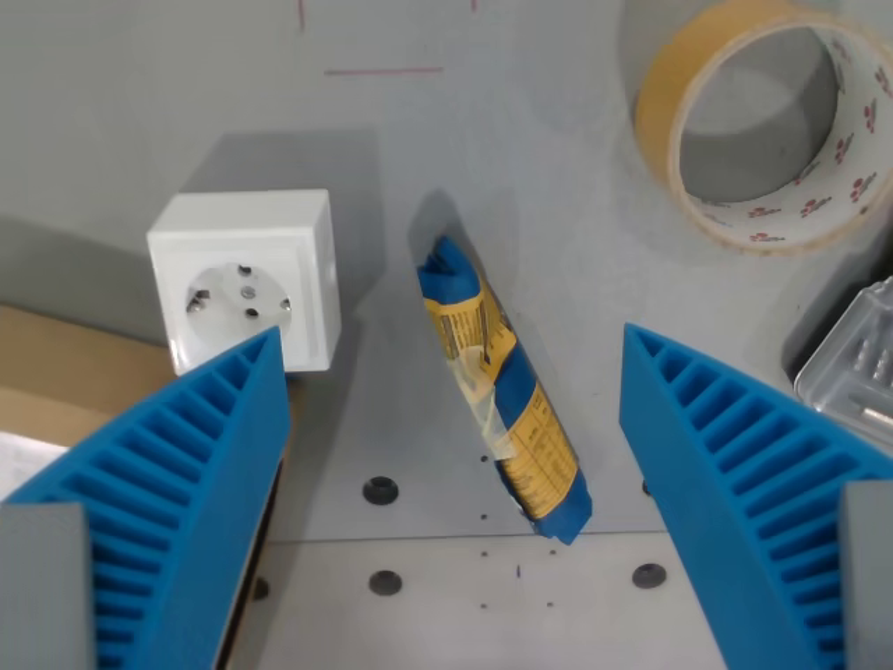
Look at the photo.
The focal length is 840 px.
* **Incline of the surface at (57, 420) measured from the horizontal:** 32 deg
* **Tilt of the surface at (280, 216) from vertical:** 2 deg
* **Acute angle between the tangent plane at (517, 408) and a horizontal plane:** 49 deg
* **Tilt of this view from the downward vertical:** 27 deg
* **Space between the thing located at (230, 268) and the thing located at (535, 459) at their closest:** 3.4 cm
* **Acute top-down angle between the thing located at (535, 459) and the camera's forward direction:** 23 deg
